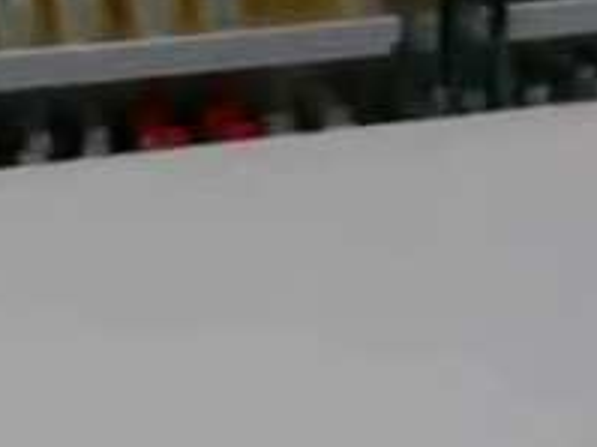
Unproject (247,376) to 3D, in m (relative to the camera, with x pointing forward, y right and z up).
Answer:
(0.359, -0.019, -0.056)

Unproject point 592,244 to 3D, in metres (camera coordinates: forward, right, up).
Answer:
(0.446, 0.131, -0.010)

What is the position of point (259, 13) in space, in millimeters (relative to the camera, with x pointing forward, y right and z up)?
(1073, -43, 220)

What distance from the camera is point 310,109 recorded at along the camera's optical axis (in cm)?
127.8

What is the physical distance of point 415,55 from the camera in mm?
1060

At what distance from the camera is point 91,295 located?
1.358ft

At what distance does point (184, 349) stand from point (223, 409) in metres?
0.042

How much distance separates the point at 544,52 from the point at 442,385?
3.476ft

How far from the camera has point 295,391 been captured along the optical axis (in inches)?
13.82

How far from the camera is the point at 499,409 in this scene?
0.340 meters

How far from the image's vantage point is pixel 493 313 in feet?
1.297

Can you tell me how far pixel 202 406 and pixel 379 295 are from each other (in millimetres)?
100

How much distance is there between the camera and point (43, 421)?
0.337 meters

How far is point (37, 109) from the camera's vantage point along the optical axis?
123.3cm

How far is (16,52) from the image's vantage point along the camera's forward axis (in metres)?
1.006
